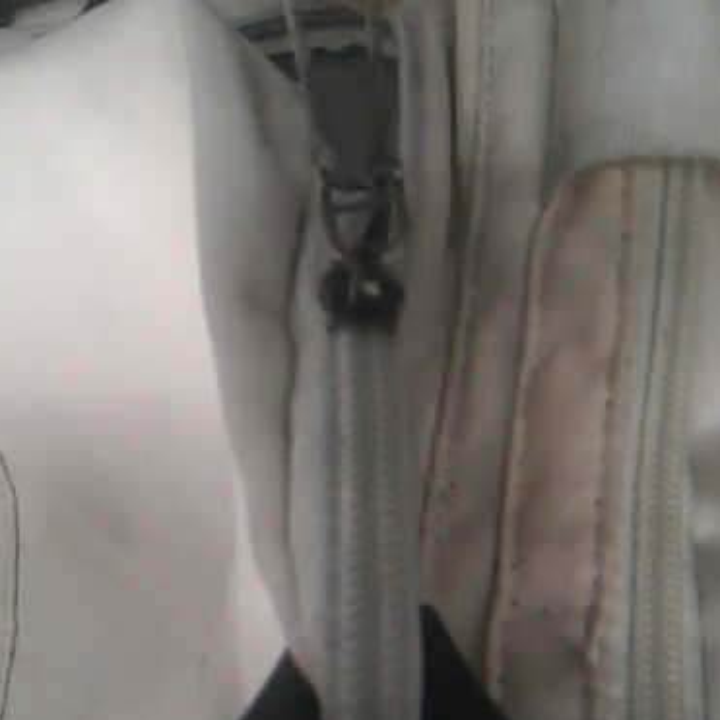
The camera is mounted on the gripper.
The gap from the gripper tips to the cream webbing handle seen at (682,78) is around 0.104 m.
